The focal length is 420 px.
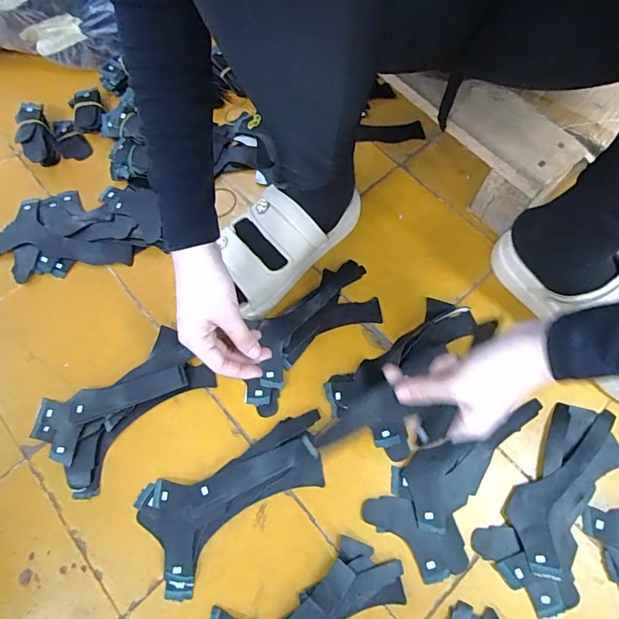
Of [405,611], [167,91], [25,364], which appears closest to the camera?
[167,91]

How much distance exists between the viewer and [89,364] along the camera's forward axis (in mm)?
512

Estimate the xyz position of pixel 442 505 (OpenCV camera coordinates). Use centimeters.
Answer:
(13.9, 20.6, 44.2)

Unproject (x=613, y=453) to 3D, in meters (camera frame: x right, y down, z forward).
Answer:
(0.335, 0.158, 0.464)

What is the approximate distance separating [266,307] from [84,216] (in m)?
0.292

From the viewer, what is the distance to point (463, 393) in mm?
330

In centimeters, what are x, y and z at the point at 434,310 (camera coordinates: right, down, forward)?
(15.6, 0.2, 52.4)

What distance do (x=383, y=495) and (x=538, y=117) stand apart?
46.8 cm

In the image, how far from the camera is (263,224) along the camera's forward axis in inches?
19.17

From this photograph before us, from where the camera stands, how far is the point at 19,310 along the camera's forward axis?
0.541 metres

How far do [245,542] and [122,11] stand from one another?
49.5cm

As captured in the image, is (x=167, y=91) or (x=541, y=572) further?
(x=541, y=572)

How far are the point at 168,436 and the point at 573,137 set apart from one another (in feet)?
1.898

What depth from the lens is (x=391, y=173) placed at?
1.986ft

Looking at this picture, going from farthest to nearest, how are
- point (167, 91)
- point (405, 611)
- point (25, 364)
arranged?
point (25, 364)
point (405, 611)
point (167, 91)

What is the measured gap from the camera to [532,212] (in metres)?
0.490

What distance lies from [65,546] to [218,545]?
162mm

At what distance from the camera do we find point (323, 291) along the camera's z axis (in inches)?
21.08

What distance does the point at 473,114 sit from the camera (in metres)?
0.493

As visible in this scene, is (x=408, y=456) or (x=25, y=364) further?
(x=25, y=364)

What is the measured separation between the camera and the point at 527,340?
304 millimetres

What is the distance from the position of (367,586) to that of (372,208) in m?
0.445

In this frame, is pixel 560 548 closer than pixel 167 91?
No
